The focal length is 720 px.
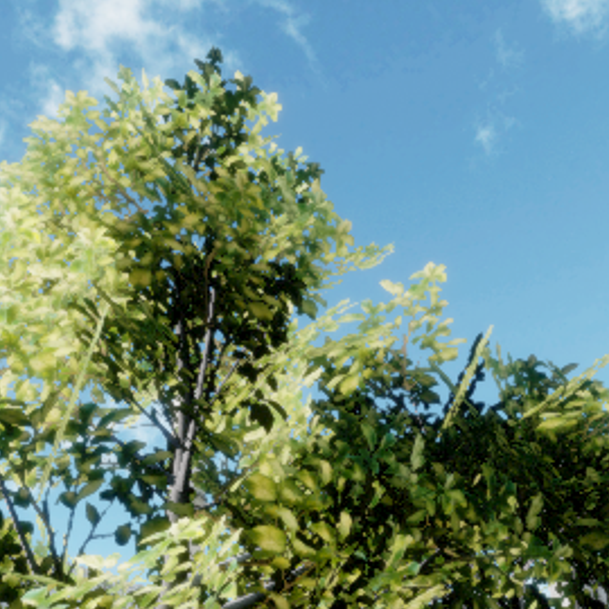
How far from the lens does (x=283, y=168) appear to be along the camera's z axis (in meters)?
7.83

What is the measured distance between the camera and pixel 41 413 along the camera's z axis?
4.28 meters

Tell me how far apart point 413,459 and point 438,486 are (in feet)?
0.97

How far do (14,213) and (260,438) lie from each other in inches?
185

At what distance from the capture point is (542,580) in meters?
14.7

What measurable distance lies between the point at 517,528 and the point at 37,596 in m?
3.21

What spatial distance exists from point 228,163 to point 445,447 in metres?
3.53

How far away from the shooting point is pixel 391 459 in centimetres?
522

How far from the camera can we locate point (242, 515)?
5.41 meters

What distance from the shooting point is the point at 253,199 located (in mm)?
4700

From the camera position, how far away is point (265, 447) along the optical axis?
6.88 m

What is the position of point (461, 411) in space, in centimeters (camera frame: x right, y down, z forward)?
(173, 121, 772)

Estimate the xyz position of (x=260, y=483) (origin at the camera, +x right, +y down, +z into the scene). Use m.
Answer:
(-0.30, 1.31, 5.07)

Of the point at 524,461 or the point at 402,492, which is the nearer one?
the point at 402,492

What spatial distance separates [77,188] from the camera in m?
6.97

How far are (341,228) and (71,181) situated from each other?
2.51m

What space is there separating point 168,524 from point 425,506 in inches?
75.8

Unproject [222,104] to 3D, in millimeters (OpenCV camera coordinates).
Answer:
(-766, -1870, 7327)

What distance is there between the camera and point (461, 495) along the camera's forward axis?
190 inches
